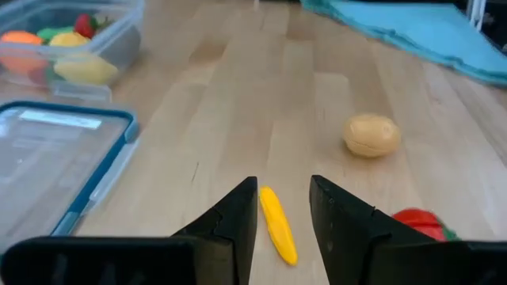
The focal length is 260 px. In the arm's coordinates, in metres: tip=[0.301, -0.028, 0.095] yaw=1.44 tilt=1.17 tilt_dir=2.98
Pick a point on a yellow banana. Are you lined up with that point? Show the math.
Yellow banana: at (279, 228)
Where the gripper would land if lowered straight down: (262, 279)
Error right in the image ≈ 0.012 m
Error up in the image ≈ 0.036 m
Image right, in the arm's axes = (cos(yaw), sin(yaw)) = (cos(1.44), sin(1.44)) = (0.130, 0.991)
Image up, in the arm's axes = (-sin(yaw), cos(yaw)) = (-0.991, 0.130)
Move = error right × image right + error up × image up = 0.012 × (0.130, 0.991) + 0.036 × (-0.991, 0.130) = (-0.034, 0.017) m
New position = tip + move = (0.301, -0.028) + (-0.034, 0.017) = (0.267, -0.011) m
Distance to move = √((-0.034)² + 0.017²) = 0.038 m
Lined up (within 0.02 m)? 0.038 ≥ 0.02, so no
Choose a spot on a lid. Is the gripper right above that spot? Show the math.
Lid: at (64, 141)
Where the gripper would land if lowered straight down: (262, 279)
Error right in the image ≈ -0.204 m
Error up in the image ≈ 0.129 m
Image right, in the arm's axes = (cos(yaw), sin(yaw)) = (cos(1.44), sin(1.44)) = (0.130, 0.991)
Image up, in the arm's axes = (-sin(yaw), cos(yaw)) = (-0.991, 0.130)
Move = error right × image right + error up × image up = -0.204 × (0.130, 0.991) + 0.129 × (-0.991, 0.130) = (-0.154, -0.185) m
New position = tip + move = (0.301, -0.028) + (-0.154, -0.185) = (0.147, -0.213) m
Distance to move = √((-0.154)² + (-0.185)²) = 0.241 m
Lined up (within 0.02 m)? 0.241 ≥ 0.02, so no
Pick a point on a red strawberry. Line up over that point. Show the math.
Red strawberry: at (85, 26)
Where the gripper would land if lowered straight down: (262, 279)
Error right in the image ≈ -0.243 m
Error up in the image ≈ 0.299 m
Image right, in the arm's axes = (cos(yaw), sin(yaw)) = (cos(1.44), sin(1.44)) = (0.130, 0.991)
Image up, in the arm's axes = (-sin(yaw), cos(yaw)) = (-0.991, 0.130)
Move = error right × image right + error up × image up = -0.243 × (0.130, 0.991) + 0.299 × (-0.991, 0.130) = (-0.328, -0.202) m
New position = tip + move = (0.301, -0.028) + (-0.328, -0.202) = (-0.027, -0.230) m
Distance to move = √((-0.328)² + (-0.202)²) = 0.385 m
Lined up before the move (within 0.02 m)? 0.385 ≥ 0.02, so no
